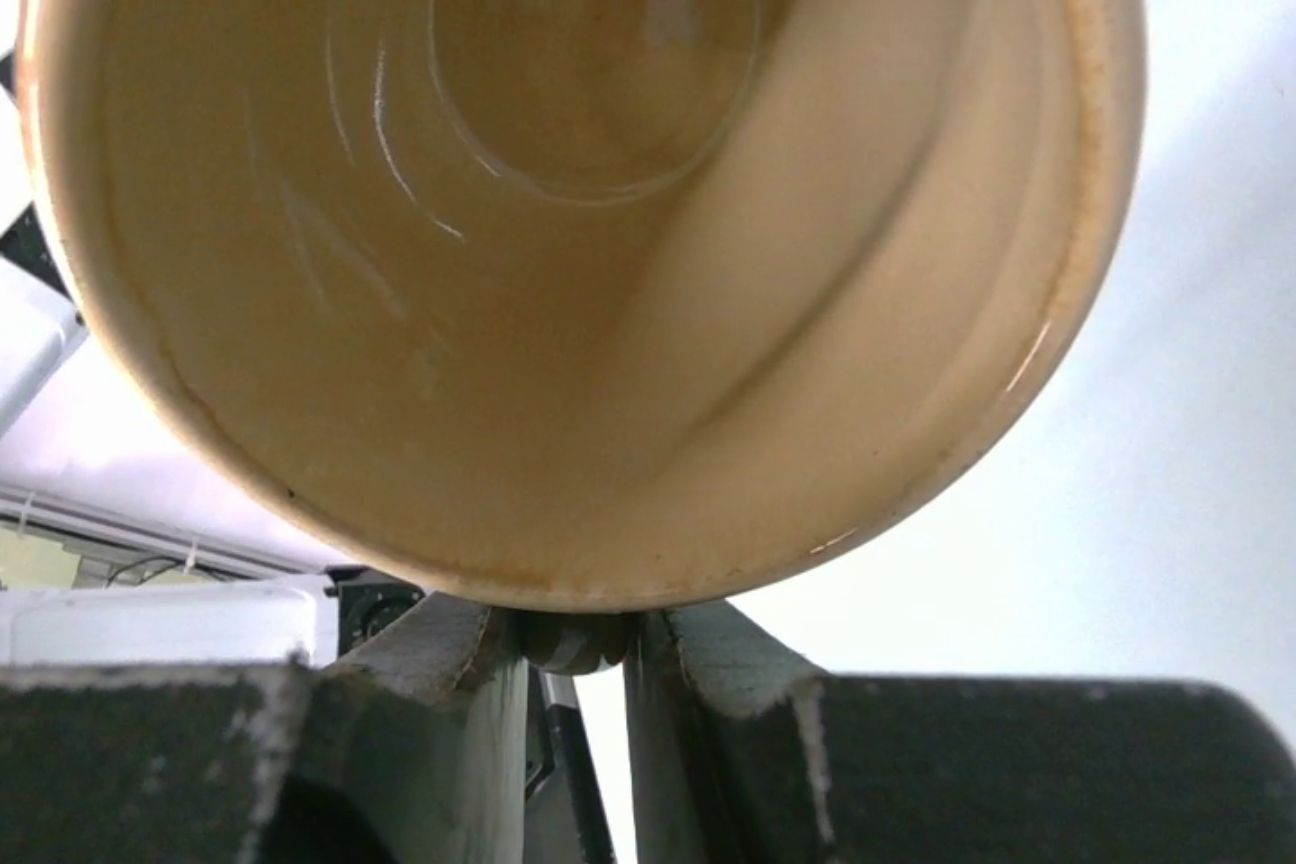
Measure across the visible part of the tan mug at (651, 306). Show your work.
Physical span ≈ 10.8 cm
Edge pixels: (81, 306), (1086, 306)
Span in pixels = 1086 - 81 = 1005 px
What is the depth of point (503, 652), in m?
0.080
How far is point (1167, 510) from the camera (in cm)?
25.7
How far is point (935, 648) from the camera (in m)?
0.310
